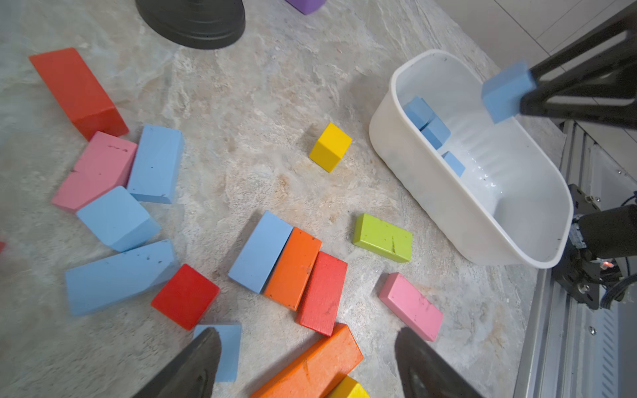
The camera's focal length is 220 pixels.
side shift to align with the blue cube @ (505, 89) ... Right by 18 cm.
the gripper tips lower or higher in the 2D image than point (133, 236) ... Lower.
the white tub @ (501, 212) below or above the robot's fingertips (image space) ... Above.
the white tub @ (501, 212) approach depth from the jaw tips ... 21 cm.
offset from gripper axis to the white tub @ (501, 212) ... Right by 27 cm; down by 6 cm.
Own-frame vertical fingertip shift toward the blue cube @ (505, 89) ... Up.
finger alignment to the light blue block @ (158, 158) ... Left by 12 cm; up by 4 cm.
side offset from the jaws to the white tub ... Right by 27 cm.
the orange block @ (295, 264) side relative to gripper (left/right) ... Left.
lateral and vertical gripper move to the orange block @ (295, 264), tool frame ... Left by 1 cm; down by 3 cm.
